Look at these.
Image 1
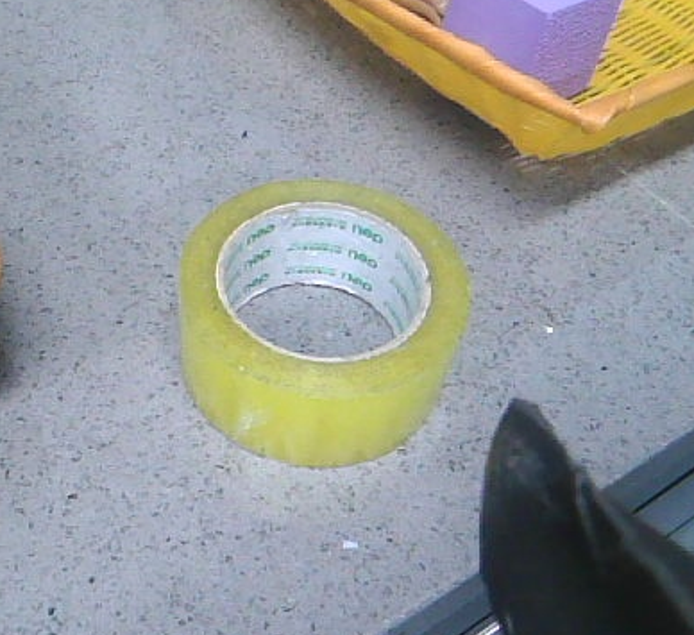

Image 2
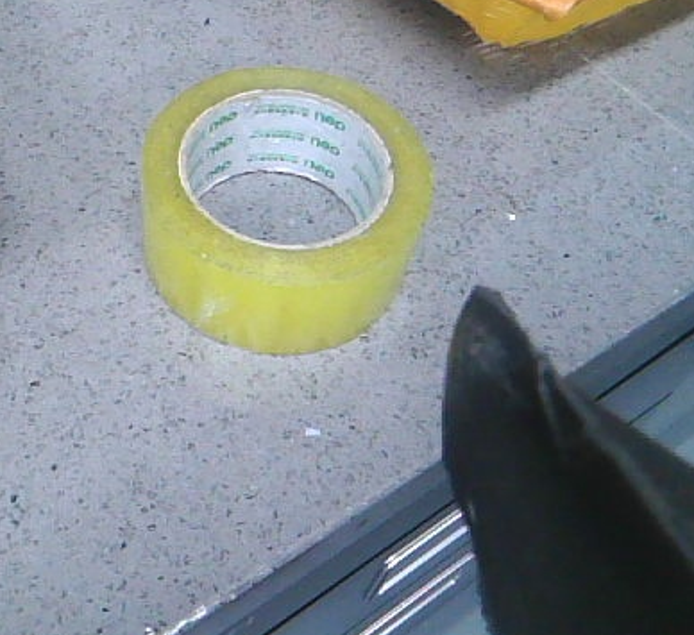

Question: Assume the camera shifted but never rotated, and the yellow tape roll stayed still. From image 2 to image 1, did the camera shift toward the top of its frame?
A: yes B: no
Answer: A

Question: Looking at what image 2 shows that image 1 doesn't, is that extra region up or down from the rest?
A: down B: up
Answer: A

